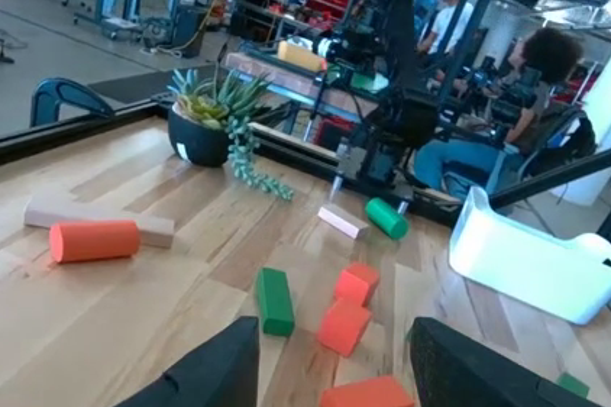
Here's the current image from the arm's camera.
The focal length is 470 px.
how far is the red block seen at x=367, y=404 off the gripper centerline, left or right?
That's 0.033 m to the right.
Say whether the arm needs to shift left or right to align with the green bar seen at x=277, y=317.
My answer: left.
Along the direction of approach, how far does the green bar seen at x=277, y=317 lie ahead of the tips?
Approximately 0.230 m.
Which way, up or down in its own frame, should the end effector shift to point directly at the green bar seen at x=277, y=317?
The gripper should go down.
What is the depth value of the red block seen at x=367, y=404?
It's roughly 0.310 m from the lens.
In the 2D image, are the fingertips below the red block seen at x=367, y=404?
No.
